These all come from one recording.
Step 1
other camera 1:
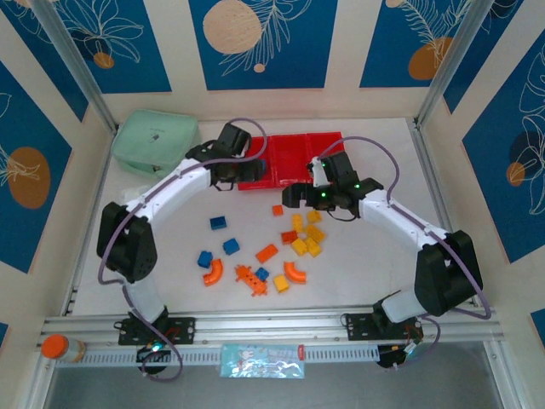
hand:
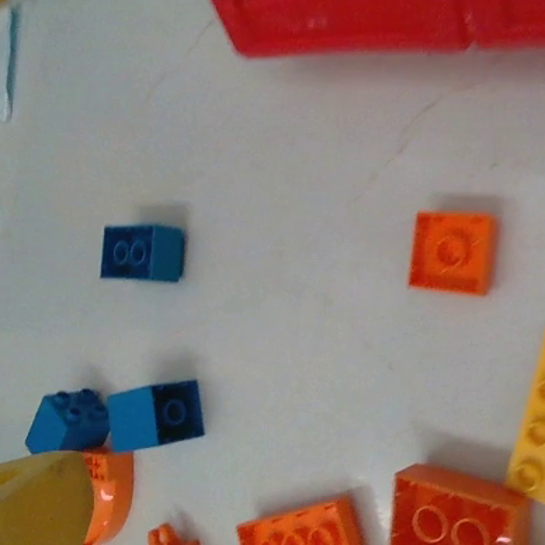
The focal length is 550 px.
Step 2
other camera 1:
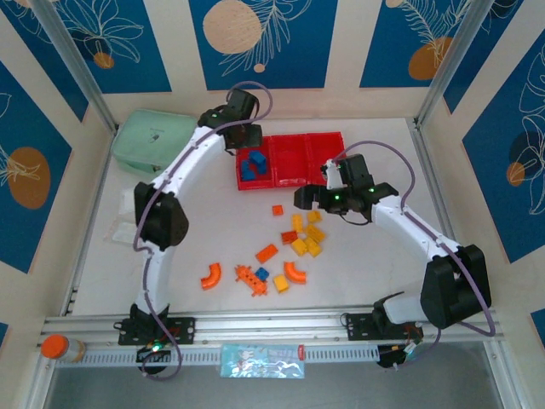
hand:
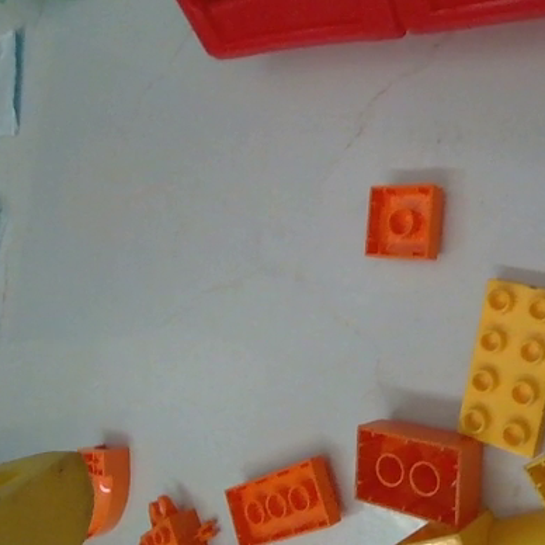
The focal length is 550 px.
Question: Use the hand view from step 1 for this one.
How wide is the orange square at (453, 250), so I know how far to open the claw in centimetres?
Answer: 3.3 cm.

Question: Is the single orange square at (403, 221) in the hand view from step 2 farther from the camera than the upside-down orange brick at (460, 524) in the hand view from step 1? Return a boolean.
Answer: True

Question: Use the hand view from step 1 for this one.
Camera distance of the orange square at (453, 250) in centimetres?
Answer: 22.2 cm.

